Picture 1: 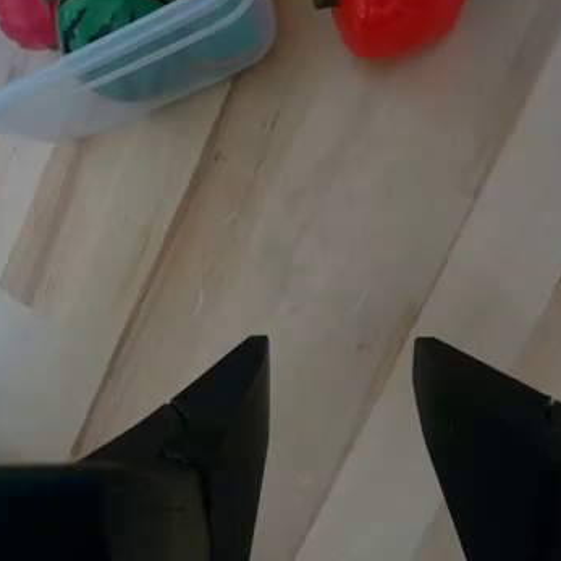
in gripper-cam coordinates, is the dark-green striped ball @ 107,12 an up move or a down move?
Up
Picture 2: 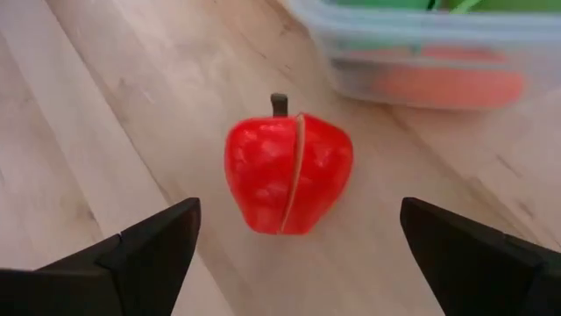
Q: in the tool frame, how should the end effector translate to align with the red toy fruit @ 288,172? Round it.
0.01 m to the left and 0.01 m up
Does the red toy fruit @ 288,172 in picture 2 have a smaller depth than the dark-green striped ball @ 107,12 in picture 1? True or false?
True
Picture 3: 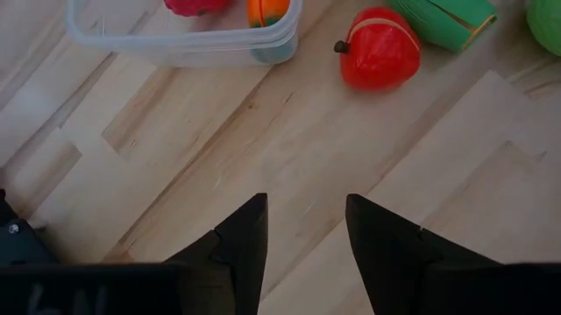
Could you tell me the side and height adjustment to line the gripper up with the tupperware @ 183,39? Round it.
0.08 m to the left and 0.07 m up
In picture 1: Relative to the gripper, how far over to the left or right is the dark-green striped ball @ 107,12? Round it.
0.10 m to the left
